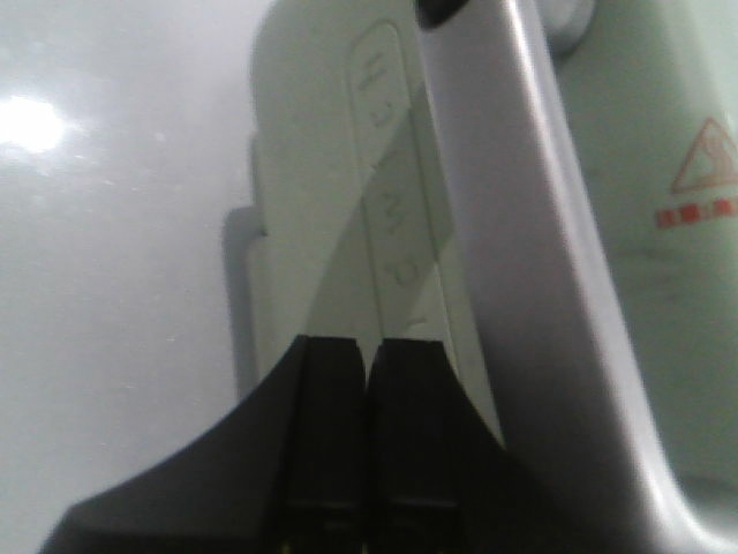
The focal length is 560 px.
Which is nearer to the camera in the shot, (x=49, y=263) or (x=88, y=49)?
(x=49, y=263)

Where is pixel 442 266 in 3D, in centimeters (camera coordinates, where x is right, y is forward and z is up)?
(1.9, 15.1, -0.4)

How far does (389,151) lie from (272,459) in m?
0.117

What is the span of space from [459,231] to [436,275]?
50 millimetres

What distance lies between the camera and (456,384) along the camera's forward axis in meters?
0.100

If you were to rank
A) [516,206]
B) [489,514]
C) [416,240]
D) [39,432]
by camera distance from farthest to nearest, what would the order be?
1. [39,432]
2. [416,240]
3. [516,206]
4. [489,514]

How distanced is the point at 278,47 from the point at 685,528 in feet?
0.721

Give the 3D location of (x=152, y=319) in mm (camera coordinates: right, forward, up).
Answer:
(-112, 293, -35)

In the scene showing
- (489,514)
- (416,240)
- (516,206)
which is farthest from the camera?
(416,240)

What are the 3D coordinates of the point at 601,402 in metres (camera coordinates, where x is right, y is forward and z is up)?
(0.033, 0.082, -0.022)

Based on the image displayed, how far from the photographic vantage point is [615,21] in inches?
6.88

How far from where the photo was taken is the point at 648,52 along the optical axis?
0.559ft

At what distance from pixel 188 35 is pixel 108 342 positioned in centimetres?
18.9

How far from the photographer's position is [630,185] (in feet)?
0.566

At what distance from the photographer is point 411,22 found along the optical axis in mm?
167

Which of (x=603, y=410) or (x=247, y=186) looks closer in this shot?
(x=603, y=410)

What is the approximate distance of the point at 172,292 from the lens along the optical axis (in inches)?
11.87

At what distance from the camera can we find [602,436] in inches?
3.20

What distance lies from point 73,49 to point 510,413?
31.9 cm

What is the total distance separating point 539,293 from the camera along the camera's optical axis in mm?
90

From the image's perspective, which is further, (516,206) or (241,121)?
(241,121)

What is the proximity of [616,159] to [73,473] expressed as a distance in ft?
0.860

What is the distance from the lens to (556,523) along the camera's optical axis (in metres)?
0.068
